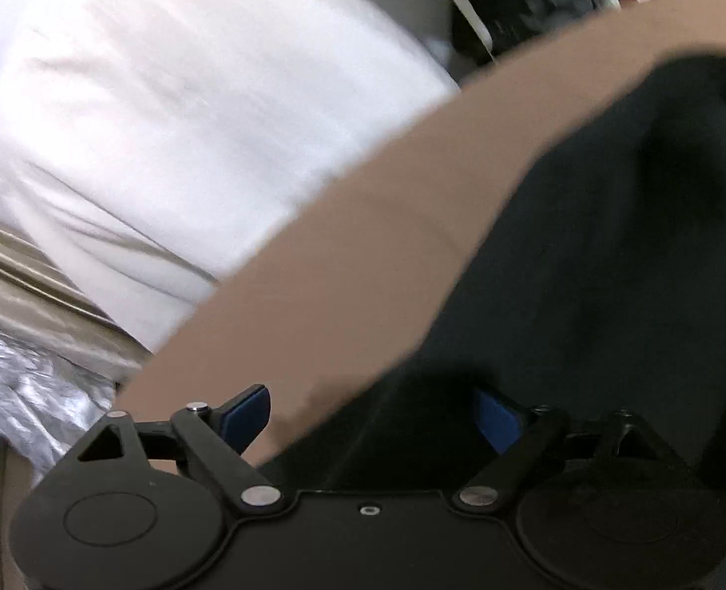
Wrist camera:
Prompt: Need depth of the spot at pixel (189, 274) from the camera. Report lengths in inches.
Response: 24.9

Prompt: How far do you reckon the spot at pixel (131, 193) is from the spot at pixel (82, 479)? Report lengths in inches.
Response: 20.2

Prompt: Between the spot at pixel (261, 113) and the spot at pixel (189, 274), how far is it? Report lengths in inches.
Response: 12.9

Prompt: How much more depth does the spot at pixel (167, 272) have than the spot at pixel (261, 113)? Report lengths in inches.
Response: 6.4

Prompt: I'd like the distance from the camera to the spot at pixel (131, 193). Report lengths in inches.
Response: 17.4

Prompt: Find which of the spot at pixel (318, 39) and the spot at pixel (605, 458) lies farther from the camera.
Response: spot at pixel (318, 39)

